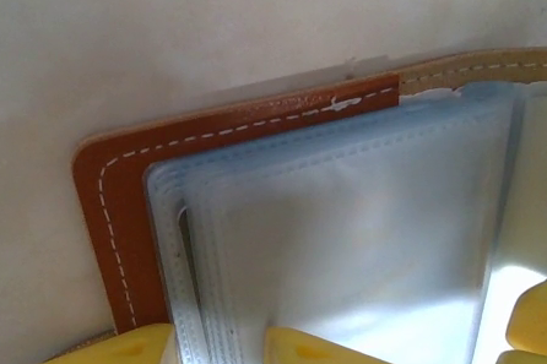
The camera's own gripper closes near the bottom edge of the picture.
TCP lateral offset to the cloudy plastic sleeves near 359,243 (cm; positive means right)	2.5
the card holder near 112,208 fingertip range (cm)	3.7
